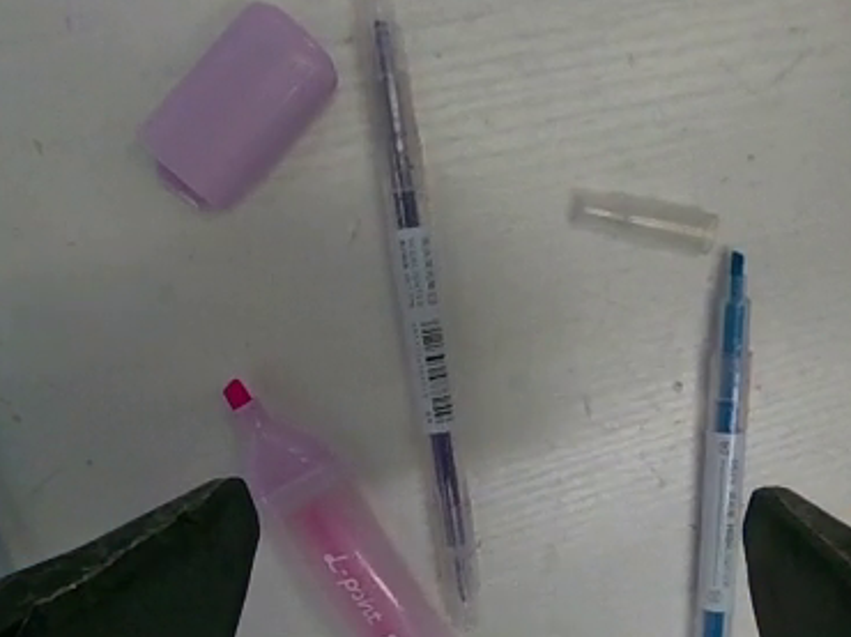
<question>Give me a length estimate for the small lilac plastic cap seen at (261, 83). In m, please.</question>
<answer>Around 0.042 m, longest side.</answer>
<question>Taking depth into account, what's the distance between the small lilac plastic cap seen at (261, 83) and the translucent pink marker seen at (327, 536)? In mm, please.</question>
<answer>That's roughly 101 mm.</answer>
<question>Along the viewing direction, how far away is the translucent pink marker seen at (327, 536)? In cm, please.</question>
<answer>Estimated at 21.1 cm.</answer>
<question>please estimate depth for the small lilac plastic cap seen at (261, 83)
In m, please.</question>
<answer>Approximately 0.185 m.</answer>
